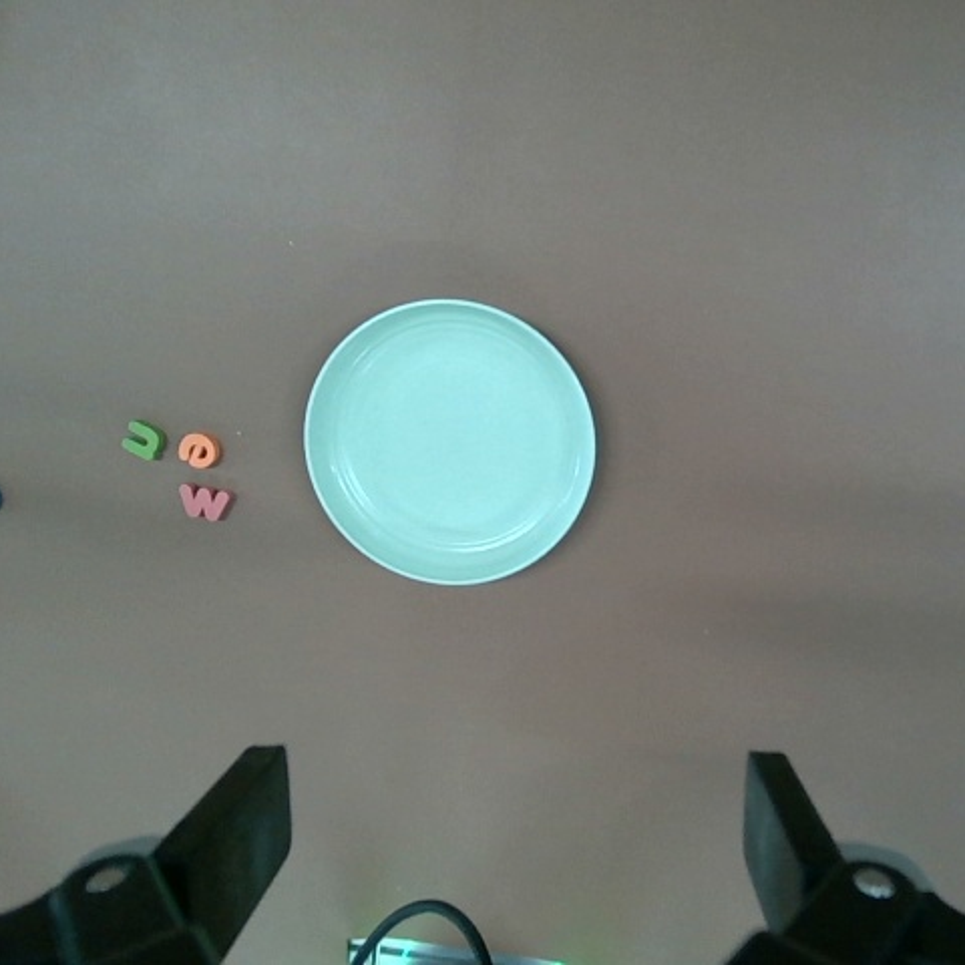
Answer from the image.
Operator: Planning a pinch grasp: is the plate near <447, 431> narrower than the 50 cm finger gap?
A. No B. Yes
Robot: B
